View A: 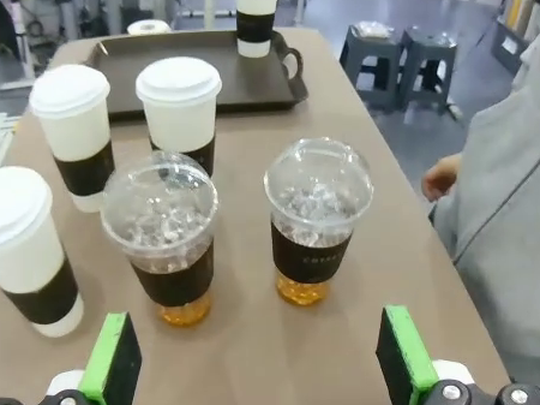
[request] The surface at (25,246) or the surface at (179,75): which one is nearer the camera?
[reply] the surface at (25,246)
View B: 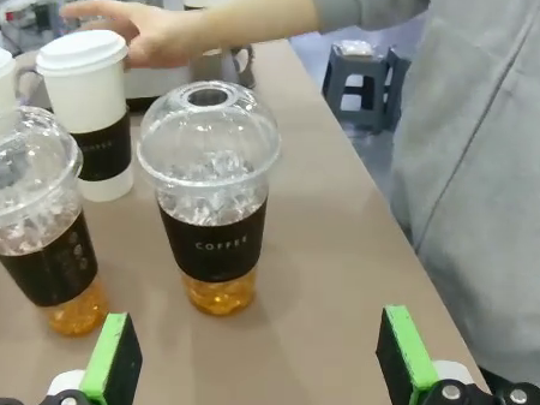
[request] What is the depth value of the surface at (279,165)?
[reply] around 0.501 meters
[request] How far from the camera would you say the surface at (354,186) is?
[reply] around 0.474 meters
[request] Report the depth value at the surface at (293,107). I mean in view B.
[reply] around 0.613 meters
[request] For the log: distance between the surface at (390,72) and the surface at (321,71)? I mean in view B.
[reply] around 0.807 meters
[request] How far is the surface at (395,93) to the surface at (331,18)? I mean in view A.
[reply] around 1.380 meters
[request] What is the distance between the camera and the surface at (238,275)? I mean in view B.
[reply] around 0.307 meters
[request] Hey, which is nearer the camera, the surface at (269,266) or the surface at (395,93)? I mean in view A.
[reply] the surface at (269,266)
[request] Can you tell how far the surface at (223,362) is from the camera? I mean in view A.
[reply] around 0.387 meters
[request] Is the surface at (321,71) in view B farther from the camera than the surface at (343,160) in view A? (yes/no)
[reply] yes
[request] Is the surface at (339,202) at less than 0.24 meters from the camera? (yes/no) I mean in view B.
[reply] no
